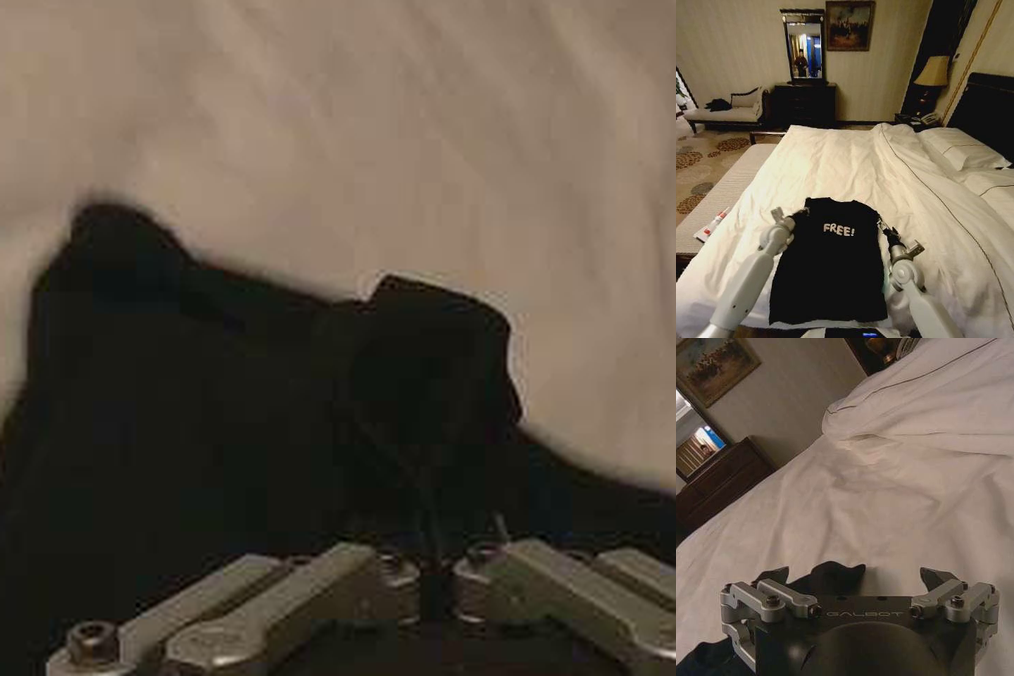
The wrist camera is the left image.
Depth of the point at (x=609, y=172) from the viewer (m)?
0.613 meters
Depth of the point at (x=489, y=214) from the viewer (m)?
0.503 meters
Depth of the point at (x=37, y=139) from the viewer (m)?
0.351 meters
Depth of the point at (x=153, y=197) from the viewer (m)?
0.371 meters
Depth of the point at (x=592, y=451) from the viewer (m)?
0.421 meters
Depth of the point at (x=558, y=168) from the viewer (m)?
0.582 meters
Tell me the distance from the viewpoint to the point at (x=614, y=6). Answer in m.
0.901 meters
What is the true 3D distance from the point at (x=558, y=168) to the point at (x=614, y=6) (m)?
0.389 meters
